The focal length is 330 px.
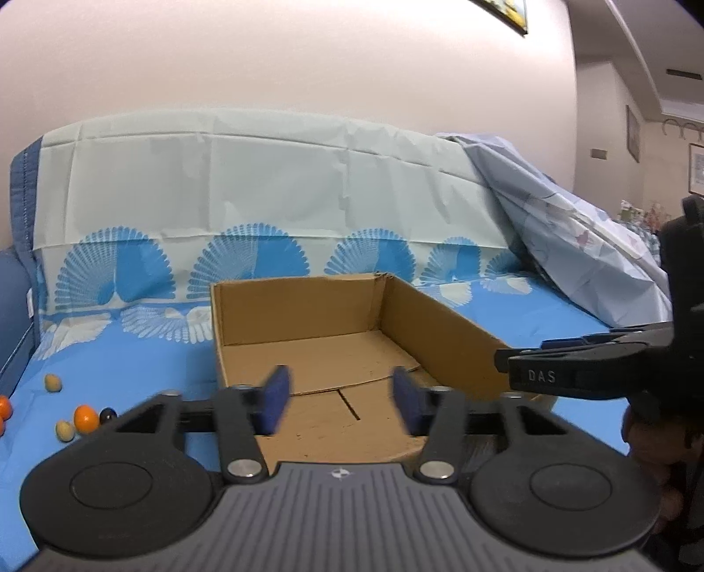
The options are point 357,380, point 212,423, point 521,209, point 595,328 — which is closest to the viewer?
point 212,423

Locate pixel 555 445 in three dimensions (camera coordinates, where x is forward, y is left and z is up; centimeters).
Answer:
(6.0, -5.0, -3.6)

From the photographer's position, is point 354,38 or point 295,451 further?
point 354,38

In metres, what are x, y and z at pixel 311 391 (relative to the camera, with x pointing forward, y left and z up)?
(0.400, 0.040, -0.122)

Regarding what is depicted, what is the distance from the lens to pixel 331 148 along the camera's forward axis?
0.733 metres

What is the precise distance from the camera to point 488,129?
1142 millimetres

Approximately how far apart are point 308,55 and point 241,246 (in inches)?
23.74

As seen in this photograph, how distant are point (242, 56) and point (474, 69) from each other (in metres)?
0.922

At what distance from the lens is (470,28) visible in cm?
96.3

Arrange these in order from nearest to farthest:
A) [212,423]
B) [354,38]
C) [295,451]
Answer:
1. [212,423]
2. [295,451]
3. [354,38]

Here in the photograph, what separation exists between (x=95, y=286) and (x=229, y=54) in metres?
0.666

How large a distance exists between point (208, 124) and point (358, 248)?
462 millimetres

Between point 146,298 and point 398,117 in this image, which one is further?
point 398,117

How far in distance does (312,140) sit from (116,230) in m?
0.478

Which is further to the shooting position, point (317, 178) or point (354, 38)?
point (354, 38)

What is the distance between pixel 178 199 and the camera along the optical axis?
1.931 ft

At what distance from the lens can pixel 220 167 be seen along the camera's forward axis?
62.0cm

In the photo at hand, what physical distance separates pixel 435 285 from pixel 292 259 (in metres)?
0.413

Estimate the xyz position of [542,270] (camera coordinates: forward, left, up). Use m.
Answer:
(1.001, -0.699, 0.085)

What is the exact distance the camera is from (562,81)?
1347 millimetres

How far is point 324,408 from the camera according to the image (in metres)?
0.377

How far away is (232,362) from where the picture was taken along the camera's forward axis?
17.10 inches

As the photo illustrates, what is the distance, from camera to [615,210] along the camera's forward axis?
221.8 cm
